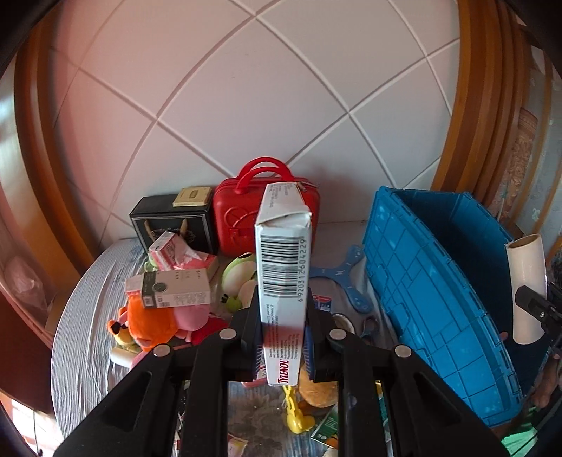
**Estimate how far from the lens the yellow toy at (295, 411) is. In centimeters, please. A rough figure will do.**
The depth is 32 centimeters.

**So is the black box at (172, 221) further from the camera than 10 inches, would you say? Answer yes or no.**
Yes

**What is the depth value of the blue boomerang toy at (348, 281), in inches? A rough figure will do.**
Roughly 25 inches from the viewpoint.

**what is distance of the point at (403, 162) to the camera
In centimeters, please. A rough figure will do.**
Somewhere near 72 centimeters.

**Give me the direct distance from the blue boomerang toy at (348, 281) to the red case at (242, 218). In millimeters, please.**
approx 363 millimeters

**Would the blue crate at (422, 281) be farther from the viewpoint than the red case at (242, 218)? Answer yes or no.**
No

